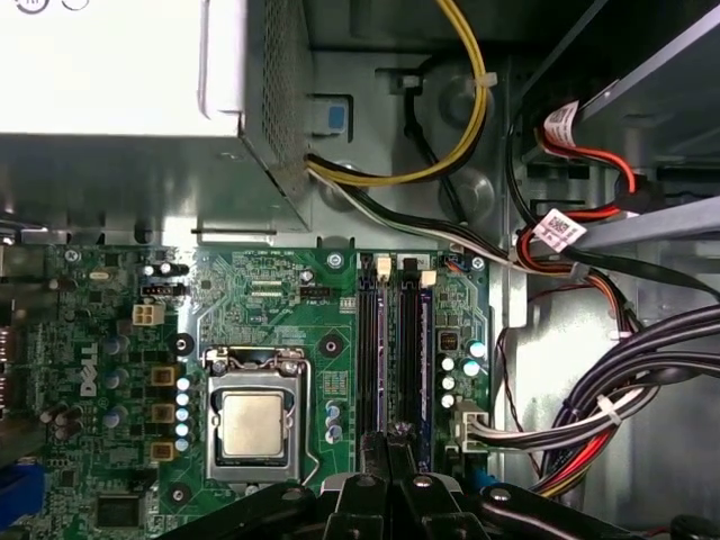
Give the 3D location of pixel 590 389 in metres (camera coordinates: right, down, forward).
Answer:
(0.094, 0.046, 0.180)

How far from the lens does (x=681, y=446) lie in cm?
24.7

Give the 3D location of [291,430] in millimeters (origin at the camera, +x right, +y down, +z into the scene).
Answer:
(-33, 76, 219)

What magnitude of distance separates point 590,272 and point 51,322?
26.2cm

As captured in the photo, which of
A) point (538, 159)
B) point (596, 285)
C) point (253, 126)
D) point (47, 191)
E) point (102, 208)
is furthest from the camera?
point (538, 159)

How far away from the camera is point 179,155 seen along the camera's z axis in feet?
0.323

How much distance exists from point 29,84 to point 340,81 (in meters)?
0.179

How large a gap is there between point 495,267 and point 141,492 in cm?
21.3

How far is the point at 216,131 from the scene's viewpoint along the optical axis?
3.35 inches

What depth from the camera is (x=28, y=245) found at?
0.217 m

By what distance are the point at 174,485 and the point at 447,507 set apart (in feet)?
0.584

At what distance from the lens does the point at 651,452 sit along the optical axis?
0.246 metres

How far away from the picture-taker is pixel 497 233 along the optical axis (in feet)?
0.777

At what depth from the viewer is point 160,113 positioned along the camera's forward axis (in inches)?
3.34

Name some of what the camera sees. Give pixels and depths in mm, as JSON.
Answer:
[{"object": "processor socket", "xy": [253, 422], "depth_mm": 218}, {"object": "metal power supply", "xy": [125, 101], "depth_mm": 85}]

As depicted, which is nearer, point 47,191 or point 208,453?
point 47,191

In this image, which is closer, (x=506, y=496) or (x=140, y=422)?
(x=506, y=496)

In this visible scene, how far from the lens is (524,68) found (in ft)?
0.771
